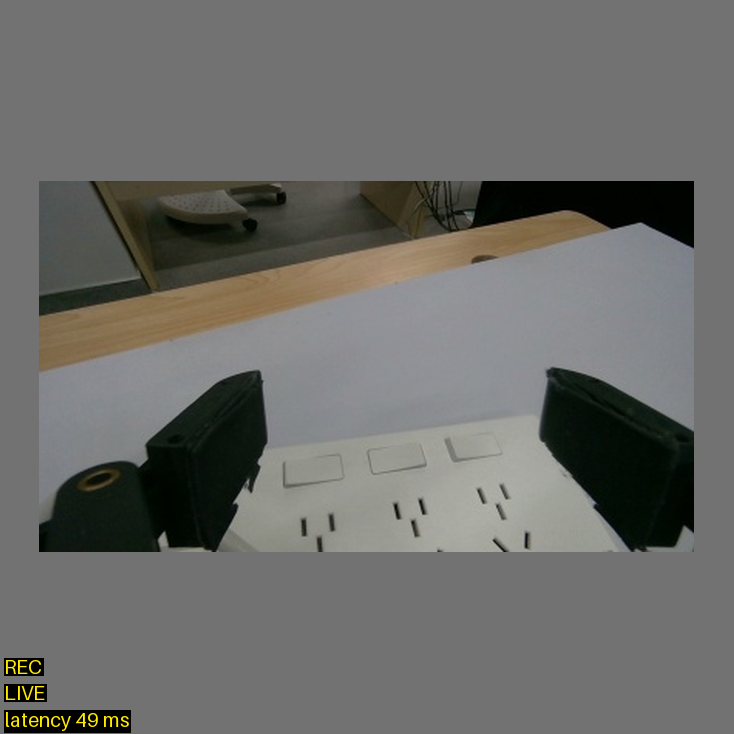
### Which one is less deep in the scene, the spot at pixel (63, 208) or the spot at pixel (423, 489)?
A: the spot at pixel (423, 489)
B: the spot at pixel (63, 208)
A

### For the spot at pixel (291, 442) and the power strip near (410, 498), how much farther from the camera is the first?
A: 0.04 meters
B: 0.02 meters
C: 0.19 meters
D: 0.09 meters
A

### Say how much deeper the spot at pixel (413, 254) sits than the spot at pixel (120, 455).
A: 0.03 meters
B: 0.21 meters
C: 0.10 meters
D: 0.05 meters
B

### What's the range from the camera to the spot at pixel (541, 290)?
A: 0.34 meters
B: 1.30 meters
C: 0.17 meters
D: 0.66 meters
A

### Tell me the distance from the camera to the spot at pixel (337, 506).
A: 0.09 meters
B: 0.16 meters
B

